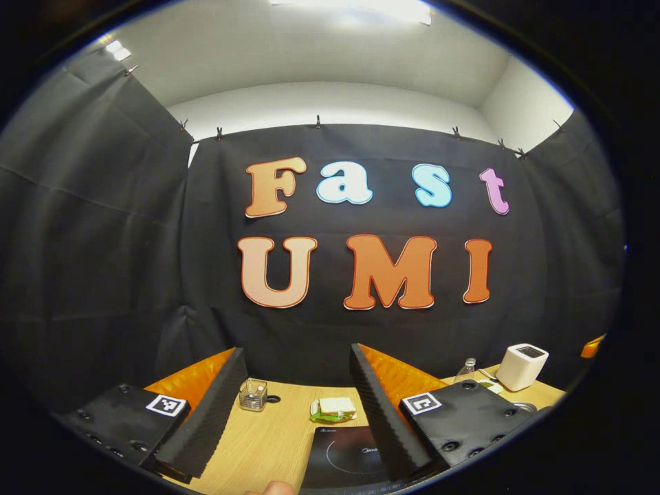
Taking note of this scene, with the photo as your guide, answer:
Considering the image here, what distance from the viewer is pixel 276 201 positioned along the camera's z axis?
90.2 cm

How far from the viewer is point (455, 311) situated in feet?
2.554

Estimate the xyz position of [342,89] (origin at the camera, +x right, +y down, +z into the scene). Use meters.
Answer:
(0.181, -1.514, 1.414)

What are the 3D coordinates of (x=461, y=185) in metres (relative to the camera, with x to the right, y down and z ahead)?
(0.643, -0.331, 0.879)

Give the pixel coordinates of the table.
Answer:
[265, 447]

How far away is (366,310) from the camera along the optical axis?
78.8 centimetres

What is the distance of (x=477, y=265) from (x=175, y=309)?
1289 mm

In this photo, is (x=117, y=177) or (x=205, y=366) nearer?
(x=205, y=366)

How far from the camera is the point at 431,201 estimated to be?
0.866 meters

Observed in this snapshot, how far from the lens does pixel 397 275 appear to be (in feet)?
2.638

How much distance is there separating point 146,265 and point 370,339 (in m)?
0.885

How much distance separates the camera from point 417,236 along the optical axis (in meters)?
0.832

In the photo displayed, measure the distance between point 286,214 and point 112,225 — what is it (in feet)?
2.185

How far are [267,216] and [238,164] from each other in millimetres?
380

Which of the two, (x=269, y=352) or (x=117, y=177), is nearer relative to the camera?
(x=117, y=177)

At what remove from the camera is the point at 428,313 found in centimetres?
78.1

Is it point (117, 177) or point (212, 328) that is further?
point (212, 328)

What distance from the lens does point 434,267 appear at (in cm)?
81.1
